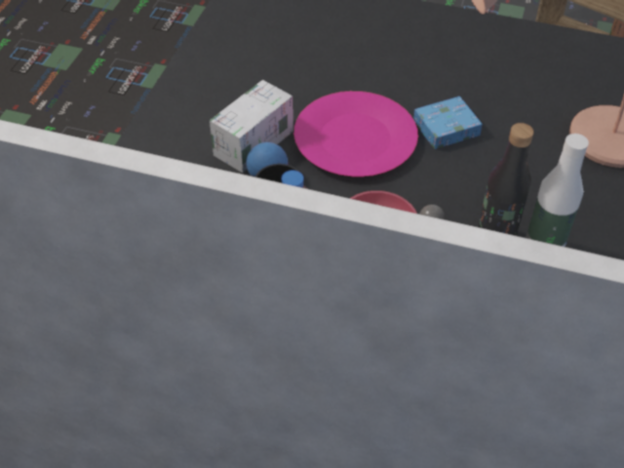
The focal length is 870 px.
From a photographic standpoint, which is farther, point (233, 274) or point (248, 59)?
point (248, 59)

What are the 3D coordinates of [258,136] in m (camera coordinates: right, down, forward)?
(-0.087, -0.160, 1.432)

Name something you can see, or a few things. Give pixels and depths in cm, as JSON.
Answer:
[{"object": "box", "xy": [447, 122], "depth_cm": 149.2}, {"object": "bottle", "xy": [508, 185], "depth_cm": 122.8}, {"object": "plate", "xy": [356, 134], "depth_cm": 150.7}]

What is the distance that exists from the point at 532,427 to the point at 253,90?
863mm

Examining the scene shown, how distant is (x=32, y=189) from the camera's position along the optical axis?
72.2cm

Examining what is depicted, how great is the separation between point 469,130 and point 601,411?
83.9cm

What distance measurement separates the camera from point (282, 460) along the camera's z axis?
37.96 inches

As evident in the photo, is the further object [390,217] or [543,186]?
[543,186]

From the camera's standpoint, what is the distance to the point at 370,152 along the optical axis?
147.7 cm

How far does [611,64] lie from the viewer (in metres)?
1.64

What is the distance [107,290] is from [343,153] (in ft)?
2.42

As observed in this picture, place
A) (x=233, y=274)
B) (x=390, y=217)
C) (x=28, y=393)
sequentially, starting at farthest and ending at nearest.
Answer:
(x=28, y=393) → (x=233, y=274) → (x=390, y=217)

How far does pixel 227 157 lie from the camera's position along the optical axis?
1450mm

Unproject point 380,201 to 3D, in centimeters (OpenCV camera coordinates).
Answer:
(10.9, -5.2, 138.1)

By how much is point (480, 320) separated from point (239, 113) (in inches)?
32.89

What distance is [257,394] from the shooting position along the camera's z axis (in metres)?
0.87

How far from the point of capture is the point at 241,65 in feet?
5.36

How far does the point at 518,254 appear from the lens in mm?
611
